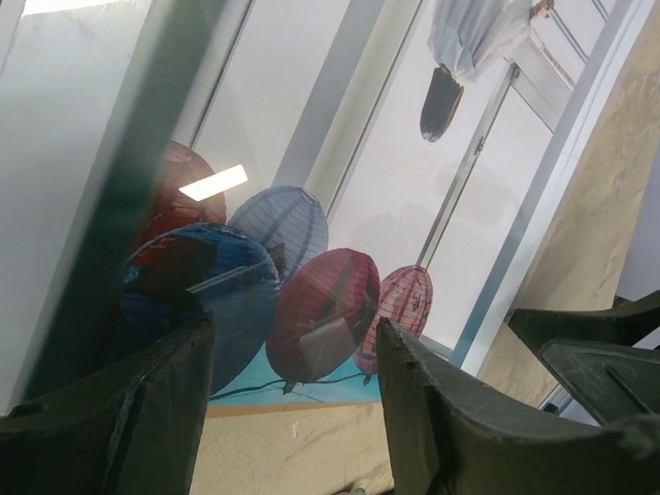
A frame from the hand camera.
Kindly provide the distance between the surface at 189,425 and the surface at 573,307. Answer: 42.3 cm.
the camera and the surface at 524,109 less than 14 cm apart? (Y/N) Answer: N.
I want to know how far the surface at 573,307 is from the camera. Answer: 43.5 cm.
From this vantage point, how far off is the surface at 481,403? Answer: 7.8 cm.
Measure the surface at 481,403 to the surface at 525,380, straight line. Answer: 38.4 cm.
What's the distance from my viewpoint to the surface at 189,425? Answer: 11.4 cm.
